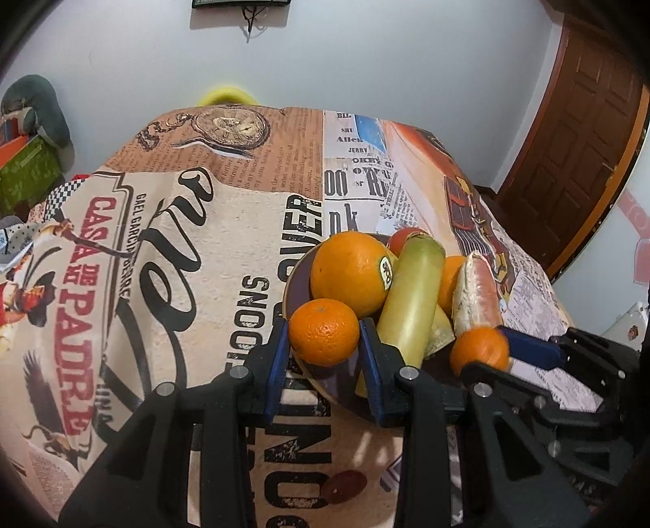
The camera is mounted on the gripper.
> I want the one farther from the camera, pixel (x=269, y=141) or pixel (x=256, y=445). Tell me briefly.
Looking at pixel (x=269, y=141) and pixel (x=256, y=445), the one further back is pixel (x=269, y=141).
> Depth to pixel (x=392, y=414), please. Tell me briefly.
From where the picture was taken, pixel (x=392, y=414) is about 6.3 centimeters away.
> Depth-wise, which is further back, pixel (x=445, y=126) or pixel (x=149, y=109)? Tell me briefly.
For pixel (x=445, y=126) versus pixel (x=149, y=109), the deeper object is pixel (x=445, y=126).
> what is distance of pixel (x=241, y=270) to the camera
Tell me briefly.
Measured from the camera, pixel (x=241, y=270) is 20.4 centimeters away.
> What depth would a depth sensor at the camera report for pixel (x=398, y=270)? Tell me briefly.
Measured from the camera, pixel (x=398, y=270) is 15.3 centimeters away.
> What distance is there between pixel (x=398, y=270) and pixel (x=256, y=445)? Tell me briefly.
Pixel (x=256, y=445) lies at a distance from pixel (x=398, y=270) of about 14.1 centimeters.
